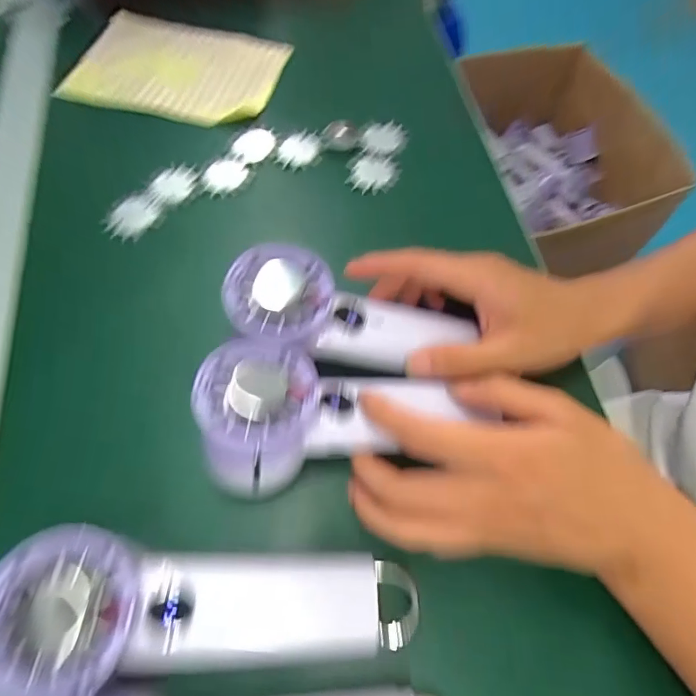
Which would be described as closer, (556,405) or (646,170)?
(556,405)

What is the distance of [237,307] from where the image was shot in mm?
266

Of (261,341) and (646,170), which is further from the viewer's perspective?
(646,170)

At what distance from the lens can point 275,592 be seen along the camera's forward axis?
0.23m

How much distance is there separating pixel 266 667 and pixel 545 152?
1.11 m

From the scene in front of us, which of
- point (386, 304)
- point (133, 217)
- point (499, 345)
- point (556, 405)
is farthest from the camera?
point (133, 217)

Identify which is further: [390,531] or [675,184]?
[675,184]

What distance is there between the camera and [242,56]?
1.557ft

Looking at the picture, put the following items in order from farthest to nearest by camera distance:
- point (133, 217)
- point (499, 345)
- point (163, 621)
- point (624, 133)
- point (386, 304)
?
point (624, 133), point (133, 217), point (386, 304), point (499, 345), point (163, 621)

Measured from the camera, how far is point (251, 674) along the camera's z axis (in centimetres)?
21.6

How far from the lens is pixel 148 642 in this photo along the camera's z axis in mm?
206

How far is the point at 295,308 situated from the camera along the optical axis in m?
0.27

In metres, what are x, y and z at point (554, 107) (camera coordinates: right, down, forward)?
(0.479, -0.557, 1.054)

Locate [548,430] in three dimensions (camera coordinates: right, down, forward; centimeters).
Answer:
(10.2, 4.2, 22.7)

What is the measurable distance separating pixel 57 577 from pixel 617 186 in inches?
47.32

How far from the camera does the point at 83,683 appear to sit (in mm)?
189

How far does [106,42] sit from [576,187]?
2.987 feet

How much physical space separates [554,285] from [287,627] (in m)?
0.26

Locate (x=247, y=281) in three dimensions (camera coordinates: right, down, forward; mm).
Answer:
(-61, -40, 277)

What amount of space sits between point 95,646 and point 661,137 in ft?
4.08

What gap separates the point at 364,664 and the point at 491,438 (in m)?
0.13

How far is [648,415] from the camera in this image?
389 mm

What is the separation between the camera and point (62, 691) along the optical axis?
0.19m
